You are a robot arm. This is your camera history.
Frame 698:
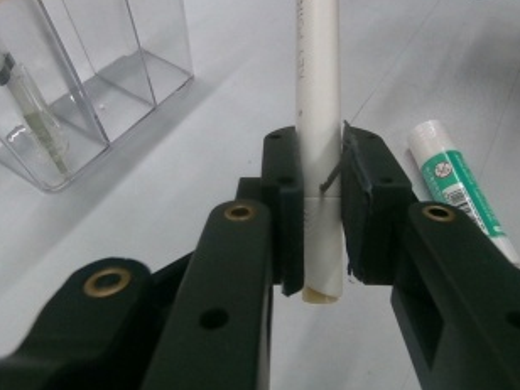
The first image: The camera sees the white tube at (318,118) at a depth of 111 mm.
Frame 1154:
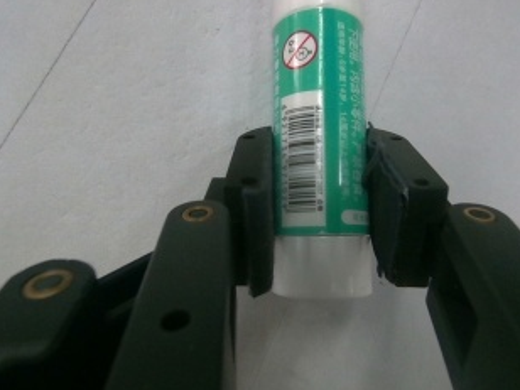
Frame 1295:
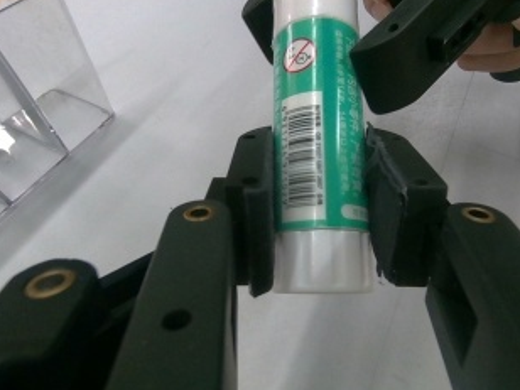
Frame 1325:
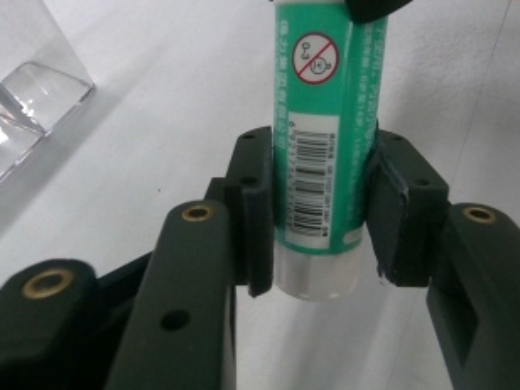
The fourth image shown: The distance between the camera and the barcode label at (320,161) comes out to 91 mm.
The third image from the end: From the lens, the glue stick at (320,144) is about 87 mm away.
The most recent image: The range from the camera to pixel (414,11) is 239 mm.
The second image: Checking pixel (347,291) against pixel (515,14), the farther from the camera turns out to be pixel (515,14).
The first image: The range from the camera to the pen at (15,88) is 164 mm.
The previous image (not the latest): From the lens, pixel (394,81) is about 88 mm away.
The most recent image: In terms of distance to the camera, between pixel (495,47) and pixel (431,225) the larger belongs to pixel (495,47).
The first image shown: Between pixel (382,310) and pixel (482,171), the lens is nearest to pixel (382,310).
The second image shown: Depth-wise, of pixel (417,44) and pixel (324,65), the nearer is pixel (324,65).
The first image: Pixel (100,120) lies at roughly 213 mm from the camera.
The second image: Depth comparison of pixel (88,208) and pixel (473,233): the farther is pixel (88,208).
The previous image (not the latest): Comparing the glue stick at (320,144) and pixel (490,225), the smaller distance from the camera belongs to pixel (490,225).
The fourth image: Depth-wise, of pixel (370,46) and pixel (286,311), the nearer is pixel (370,46).
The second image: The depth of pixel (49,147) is 107 mm.
